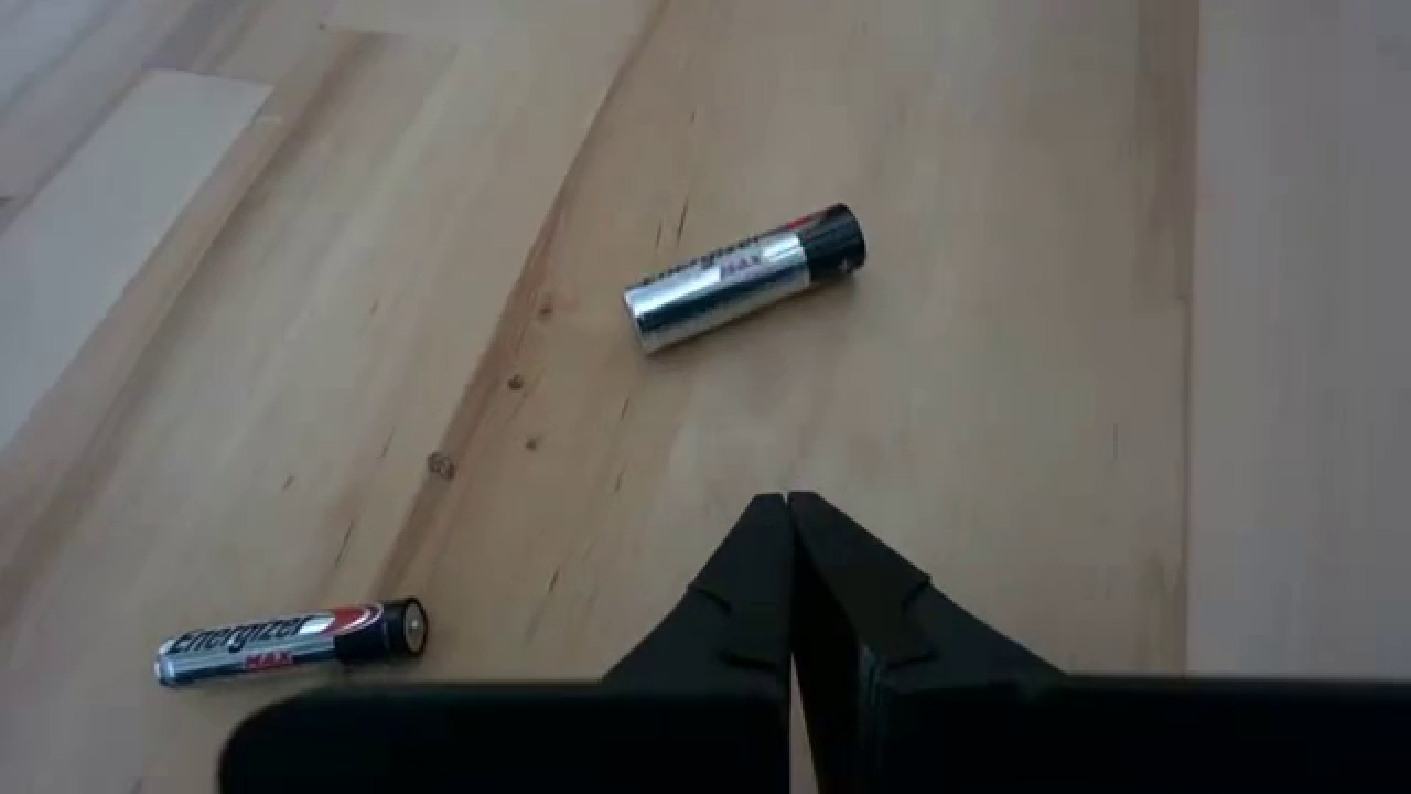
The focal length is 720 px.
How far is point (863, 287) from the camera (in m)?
0.151
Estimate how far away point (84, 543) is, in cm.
13.9
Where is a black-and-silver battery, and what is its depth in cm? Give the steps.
Pixel: (796, 256)
Endpoints: (633, 321), (861, 230)
Size in pixels = √((861 - 633)² + (321 - 230)²) = 245 px
Real size ≈ 4.9 cm
Distance from the camera = focal length × real size / size in pixels = 720 × 4.9 / 245 = 14.4 cm
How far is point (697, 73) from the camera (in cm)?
18.3
